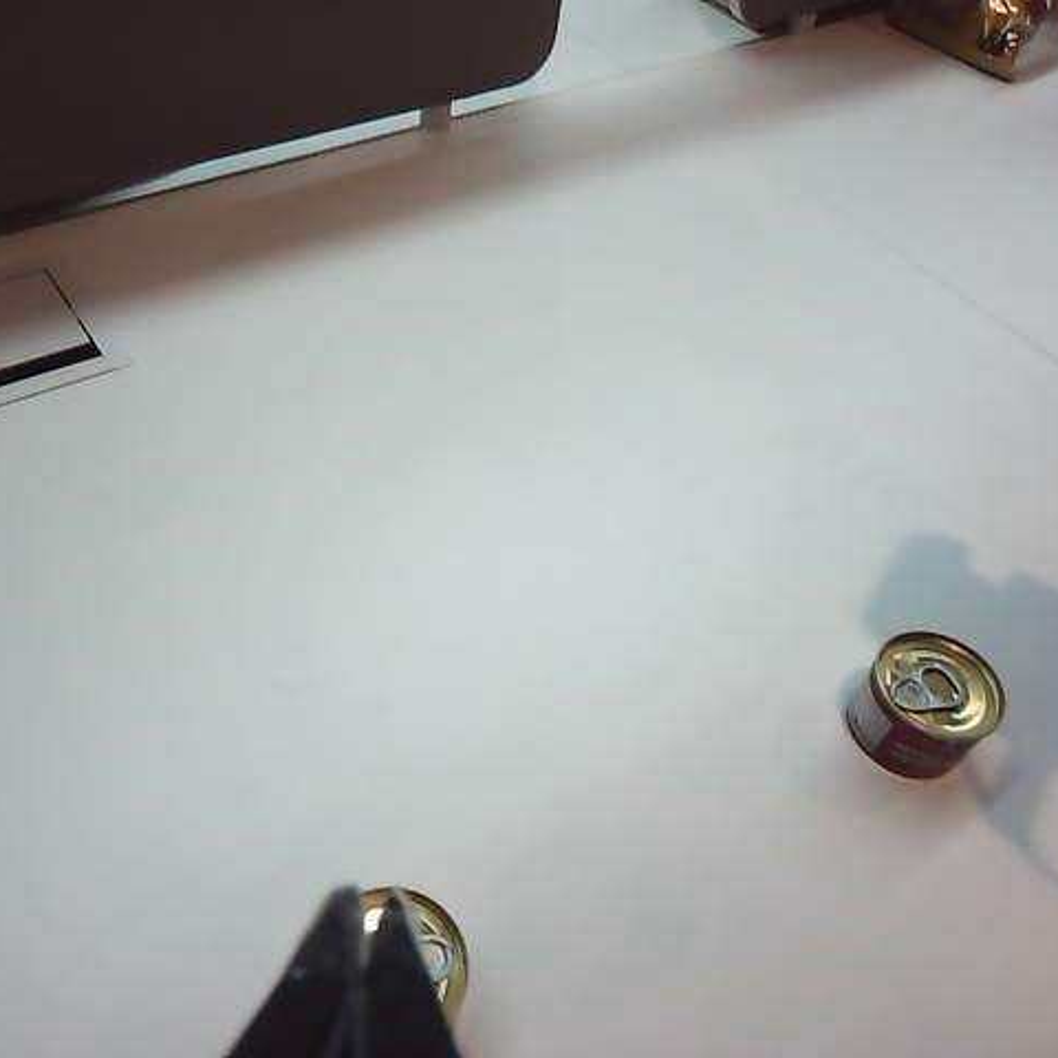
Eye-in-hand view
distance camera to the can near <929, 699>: 16.9in
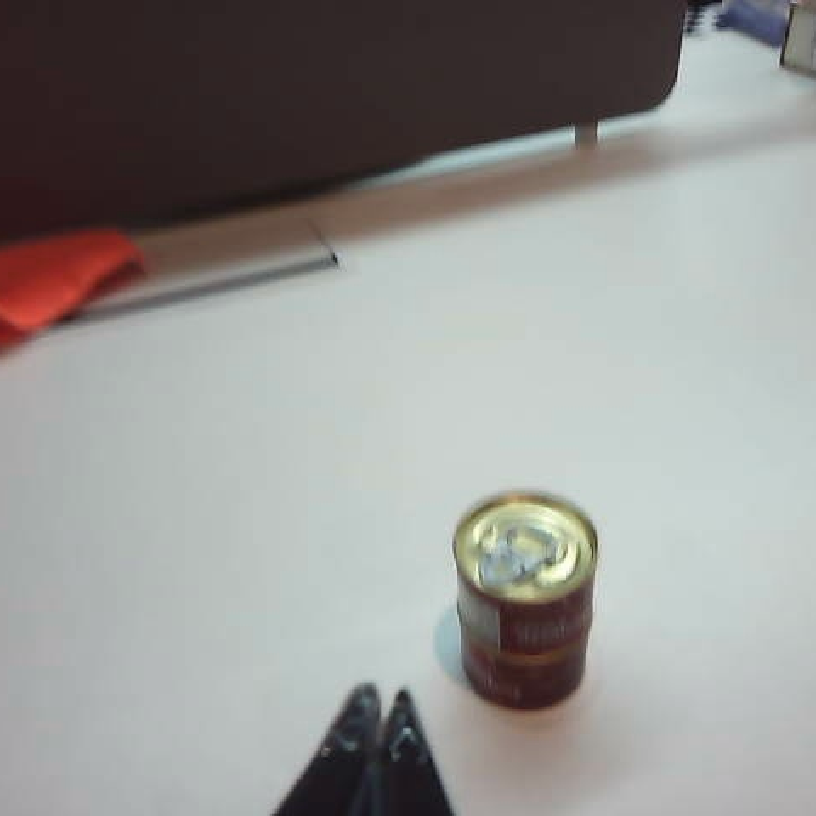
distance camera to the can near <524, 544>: 11.4in
